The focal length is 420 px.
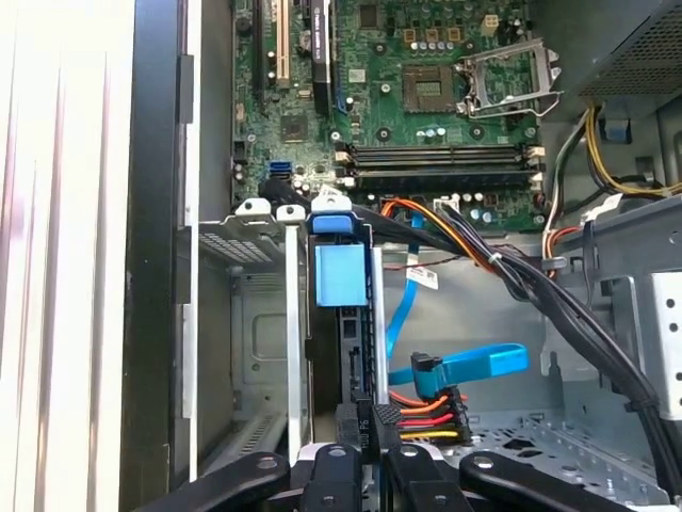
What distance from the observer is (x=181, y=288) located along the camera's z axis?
6.62 inches

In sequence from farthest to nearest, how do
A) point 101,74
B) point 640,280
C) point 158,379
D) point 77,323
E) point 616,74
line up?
point 101,74 > point 77,323 > point 616,74 > point 640,280 > point 158,379

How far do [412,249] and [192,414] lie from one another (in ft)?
0.568

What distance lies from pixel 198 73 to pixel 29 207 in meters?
0.257

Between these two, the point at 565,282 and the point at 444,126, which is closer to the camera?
the point at 565,282

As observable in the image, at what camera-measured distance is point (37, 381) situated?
327mm

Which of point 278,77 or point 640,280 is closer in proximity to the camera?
point 640,280

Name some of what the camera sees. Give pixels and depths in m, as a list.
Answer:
- drive cage (261, 320): 0.332 m
- disk (343, 309): 0.184 m
- motherboard (426, 96): 0.340 m

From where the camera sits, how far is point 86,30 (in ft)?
1.209

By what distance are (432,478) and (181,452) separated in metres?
0.106

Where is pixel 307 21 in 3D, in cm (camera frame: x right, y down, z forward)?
(-2.6, -19.6, 34.3)

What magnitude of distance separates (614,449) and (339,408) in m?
0.206

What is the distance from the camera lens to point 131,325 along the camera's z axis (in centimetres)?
16.1

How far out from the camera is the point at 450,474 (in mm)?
106

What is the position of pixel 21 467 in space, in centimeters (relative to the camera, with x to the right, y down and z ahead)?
(-24.2, 15.7, 31.9)

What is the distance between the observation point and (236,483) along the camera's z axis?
0.312 feet

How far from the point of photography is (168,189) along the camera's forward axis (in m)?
0.169

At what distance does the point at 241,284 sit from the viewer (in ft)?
1.096
